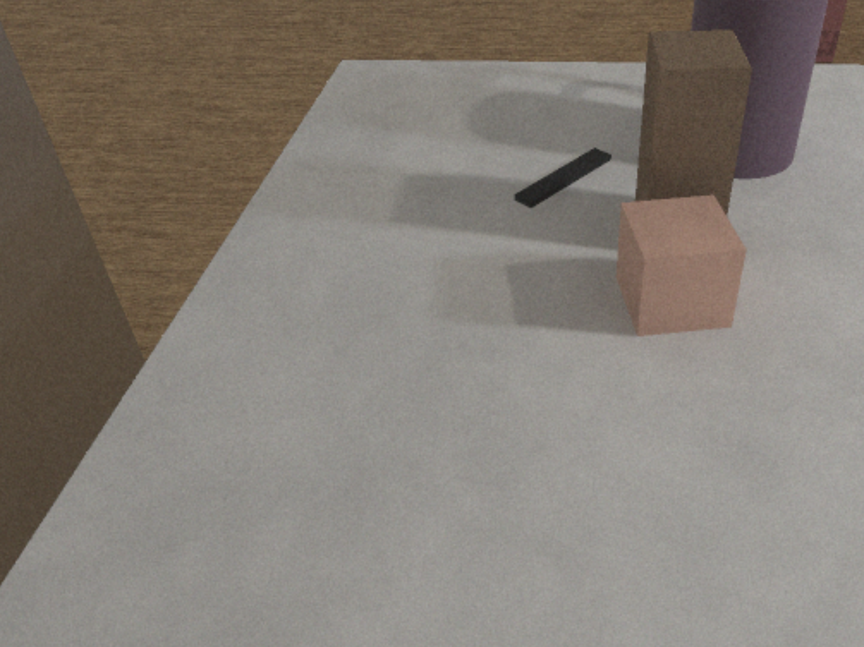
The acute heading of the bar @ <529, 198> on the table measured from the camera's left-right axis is 42 deg.
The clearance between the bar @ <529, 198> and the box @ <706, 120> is 2 inches.
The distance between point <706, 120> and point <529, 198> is 5 inches.
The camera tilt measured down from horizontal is 41 deg.
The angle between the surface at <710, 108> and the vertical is 0 deg.
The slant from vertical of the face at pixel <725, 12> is 0 deg.
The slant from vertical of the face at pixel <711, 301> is 0 deg.
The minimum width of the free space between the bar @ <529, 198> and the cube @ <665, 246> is 3 inches.
